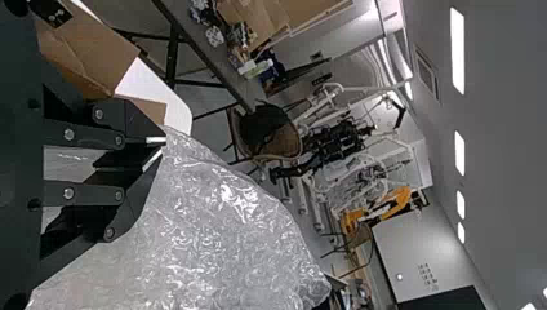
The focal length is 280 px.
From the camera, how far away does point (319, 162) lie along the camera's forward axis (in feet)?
11.090

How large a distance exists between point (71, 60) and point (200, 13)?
1170 millimetres

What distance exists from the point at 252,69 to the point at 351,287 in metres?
4.380

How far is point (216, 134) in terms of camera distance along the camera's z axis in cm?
272.6

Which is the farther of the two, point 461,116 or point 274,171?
point 461,116

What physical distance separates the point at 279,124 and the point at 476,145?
12.388ft

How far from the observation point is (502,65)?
110.09 inches

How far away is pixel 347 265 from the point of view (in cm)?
512.1

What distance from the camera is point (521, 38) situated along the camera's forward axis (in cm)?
238.1

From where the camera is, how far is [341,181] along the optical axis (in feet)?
16.785

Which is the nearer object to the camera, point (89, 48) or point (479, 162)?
point (89, 48)

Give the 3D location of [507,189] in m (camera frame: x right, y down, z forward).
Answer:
(3.290, 0.509, 3.977)

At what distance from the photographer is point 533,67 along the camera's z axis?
2397mm

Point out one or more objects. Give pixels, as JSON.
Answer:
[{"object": "bubble wrap", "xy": [218, 239]}]

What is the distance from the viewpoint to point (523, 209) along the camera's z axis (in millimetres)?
3773

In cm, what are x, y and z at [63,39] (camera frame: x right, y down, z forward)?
(-27.5, -14.7, 35.7)

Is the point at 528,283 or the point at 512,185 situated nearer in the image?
the point at 512,185

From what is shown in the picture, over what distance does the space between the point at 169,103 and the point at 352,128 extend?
2.493m
